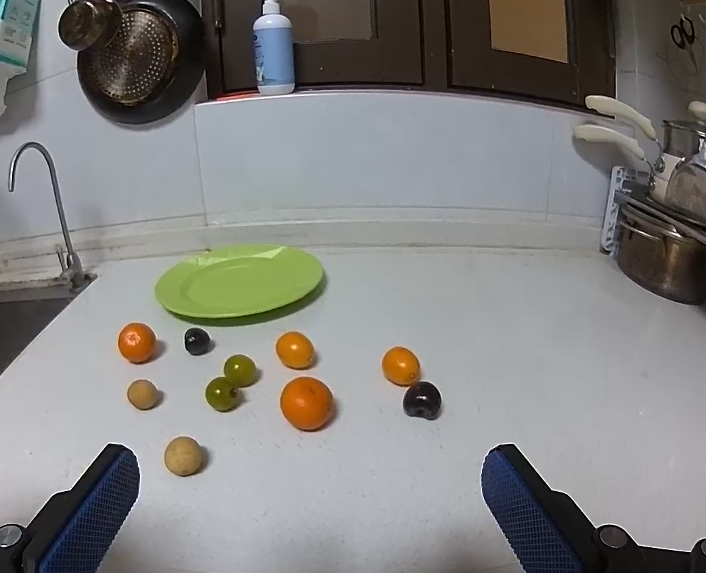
### What's the range from the camera to the surface at column 20, row 172? (in millimeters) No need to be exact. Digits only.
577

### Pick the farther one: the surface at column 127, row 318 or the surface at column 152, row 341.
surface at column 127, row 318

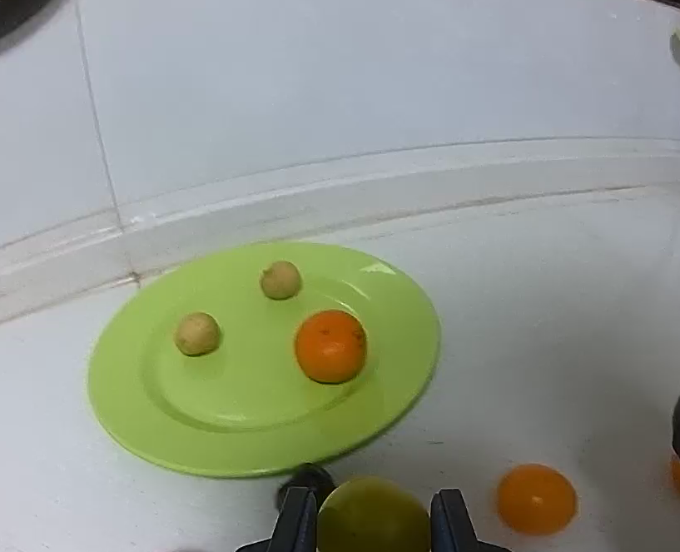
### What's the range from the camera to the surface at column 316, row 306? (in millimeters) No need to be exact. Digits only.
351

### Pick the farther one: the surface at column 517, row 380 or the surface at column 649, row 148.
surface at column 649, row 148

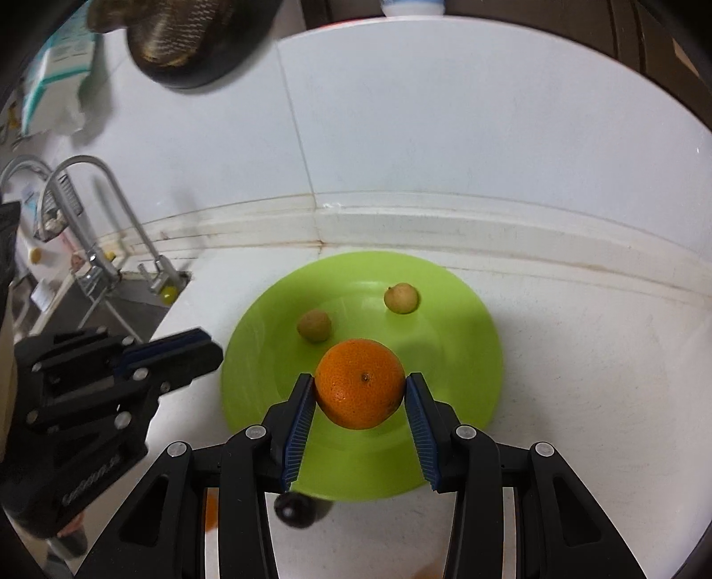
### What's the range from the camera to the surface at column 518, row 287? (in millimeters) No need to be exact. Digits only.
240

### Pick the farther one: the surface at column 309, row 390 or the surface at column 180, row 292.
surface at column 180, row 292

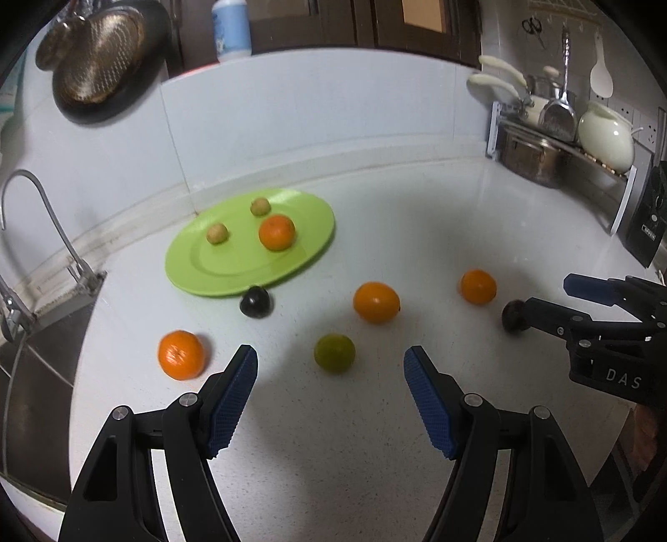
### What's the range from the camera to the surface at column 334, row 174? (in millimeters) No need to be exact. Digits only.
446

### Pick the farther one: the surface at column 361, row 347 or the surface at column 301, row 279.
surface at column 301, row 279

